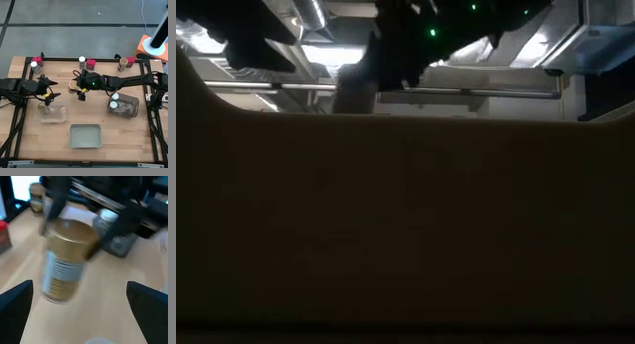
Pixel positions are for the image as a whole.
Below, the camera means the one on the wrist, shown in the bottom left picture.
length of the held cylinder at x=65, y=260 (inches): 4.5
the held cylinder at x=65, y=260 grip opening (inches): 1.9
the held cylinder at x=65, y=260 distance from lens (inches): 6.5
